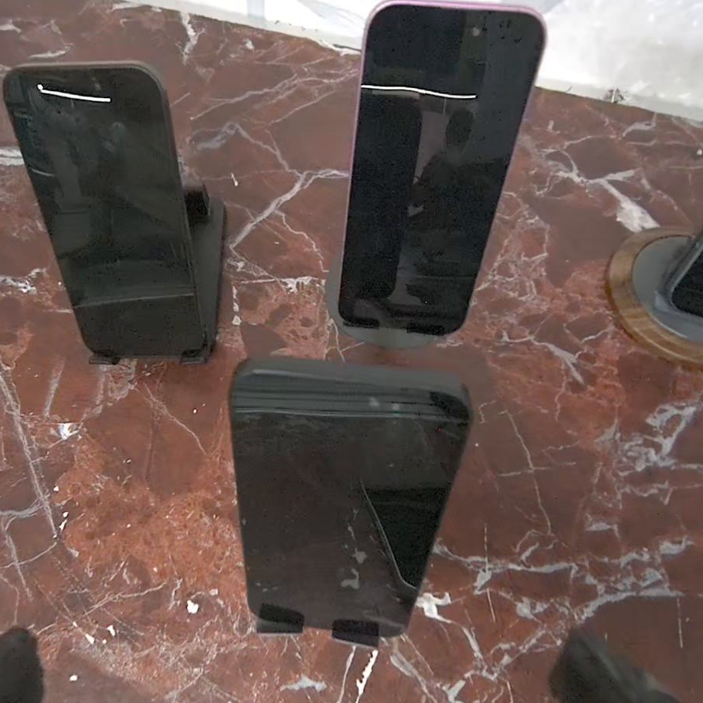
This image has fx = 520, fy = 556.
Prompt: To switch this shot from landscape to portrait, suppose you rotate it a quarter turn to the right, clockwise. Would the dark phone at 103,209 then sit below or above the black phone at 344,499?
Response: above

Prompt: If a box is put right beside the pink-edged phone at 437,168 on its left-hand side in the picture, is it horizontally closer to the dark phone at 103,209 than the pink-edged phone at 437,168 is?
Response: yes

